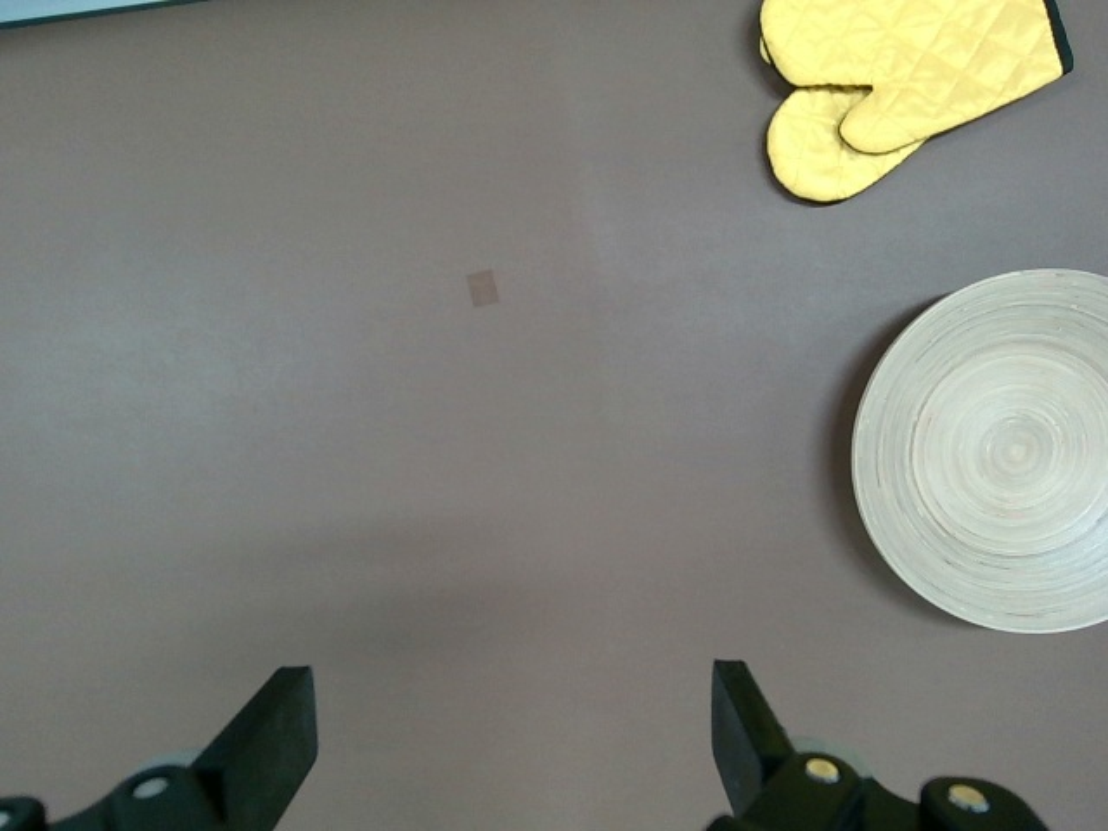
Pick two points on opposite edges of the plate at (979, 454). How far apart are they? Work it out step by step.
Real size ≈ 28.1 cm
Edges: (979, 283), (979, 624)
Size in the image = 624 − 283 = 341 px
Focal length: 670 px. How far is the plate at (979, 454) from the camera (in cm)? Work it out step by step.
Distance from the camera = focal length × real size / size in the image = 670 × 28.1 / 341 = 55.2 cm
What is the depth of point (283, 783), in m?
0.134
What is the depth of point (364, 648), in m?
0.609
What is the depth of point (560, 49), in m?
0.576
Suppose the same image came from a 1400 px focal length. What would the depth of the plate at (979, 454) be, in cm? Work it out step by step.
Distance from the camera = focal length × real size / size in the image = 1400 × 28.1 / 341 = 115.4 cm
